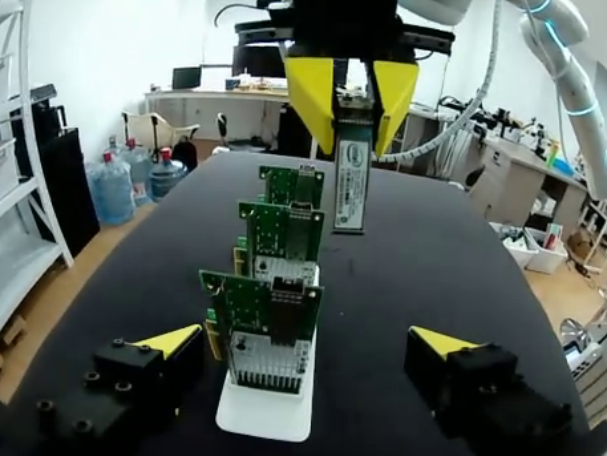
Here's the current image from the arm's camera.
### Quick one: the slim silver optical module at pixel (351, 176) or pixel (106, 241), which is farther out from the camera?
Pixel (106, 241) is more distant.

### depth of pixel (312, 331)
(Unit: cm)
It's roughly 15.6 cm from the lens.

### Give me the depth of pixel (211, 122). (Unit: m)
Its depth is about 3.021 m.

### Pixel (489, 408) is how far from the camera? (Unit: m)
Maybe 0.050 m.

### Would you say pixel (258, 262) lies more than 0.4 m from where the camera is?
nope

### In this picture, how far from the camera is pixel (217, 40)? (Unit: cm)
Roughly 246.0 cm.

